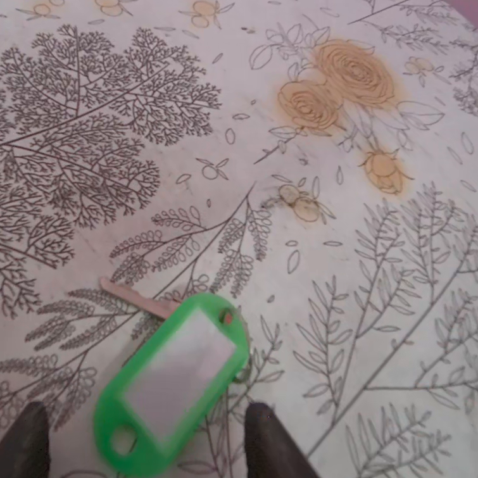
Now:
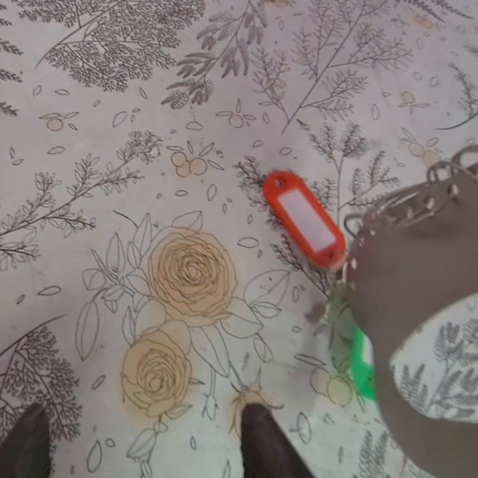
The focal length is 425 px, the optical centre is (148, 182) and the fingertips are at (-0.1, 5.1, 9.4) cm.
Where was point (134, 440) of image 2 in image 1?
out of view
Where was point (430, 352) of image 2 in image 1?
out of view
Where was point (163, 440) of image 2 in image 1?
out of view
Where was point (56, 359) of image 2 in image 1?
out of view
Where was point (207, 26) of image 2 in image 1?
[143, 233]
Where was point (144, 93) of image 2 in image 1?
out of view
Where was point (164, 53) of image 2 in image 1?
[26, 276]
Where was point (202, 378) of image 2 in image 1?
out of view
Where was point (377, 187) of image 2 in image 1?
out of view
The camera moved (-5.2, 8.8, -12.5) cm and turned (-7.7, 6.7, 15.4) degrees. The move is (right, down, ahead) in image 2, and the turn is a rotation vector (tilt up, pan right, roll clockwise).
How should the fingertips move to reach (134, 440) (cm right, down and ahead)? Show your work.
Same point in image 1: out of view, so can't triangulate
Depth by eye ≈ 15.1 cm
Right of the camera ≈ -0.5 cm
Down from the camera ≈ 8.5 cm
From the fingertips = (right, down, depth) - fingertips = (-0.5, 8.5, 15.1) - (-0.1, 5.1, 9.4) = (-0.4, 3.4, 5.7) cm
Between the fingers? no
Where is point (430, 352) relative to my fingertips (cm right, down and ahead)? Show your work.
Same point in image 1: out of view, so can't triangulate
Depth by eye ≈ 18.5 cm
Right of the camera ≈ 12.3 cm
Down from the camera ≈ 6.9 cm
From the fingertips = (right, down, depth) - fingertips = (12.3, 6.9, 18.5) - (-0.1, 5.1, 9.4) = (12.4, 1.8, 9.1) cm
Between the fingers? no
